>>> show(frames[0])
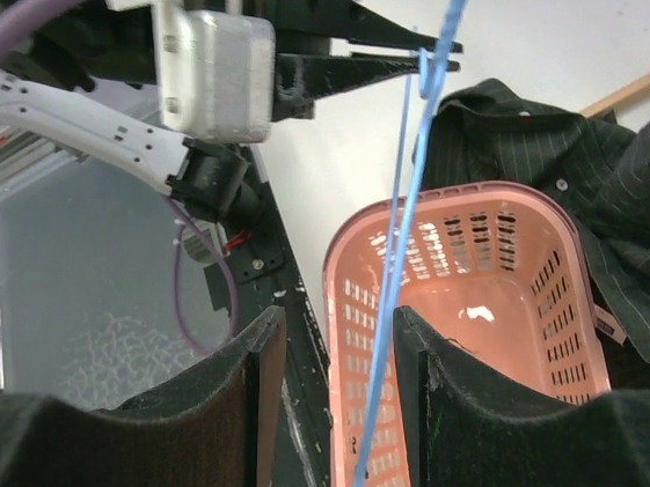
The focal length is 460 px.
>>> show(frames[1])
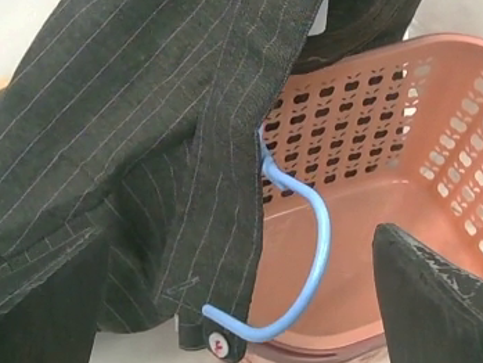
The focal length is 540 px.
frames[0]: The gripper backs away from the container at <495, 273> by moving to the left.
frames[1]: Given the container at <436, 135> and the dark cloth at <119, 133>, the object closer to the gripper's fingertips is the dark cloth.
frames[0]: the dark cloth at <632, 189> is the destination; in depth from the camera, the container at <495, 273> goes closer
